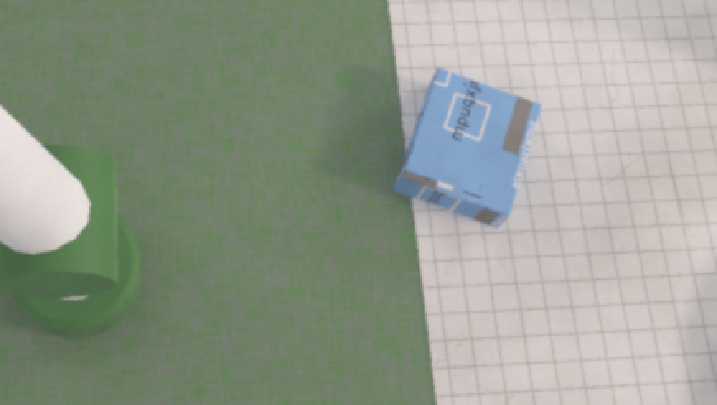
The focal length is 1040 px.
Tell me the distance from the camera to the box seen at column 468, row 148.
23.9 in.
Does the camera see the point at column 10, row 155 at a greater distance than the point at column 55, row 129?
No.
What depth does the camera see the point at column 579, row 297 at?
24.4 in.
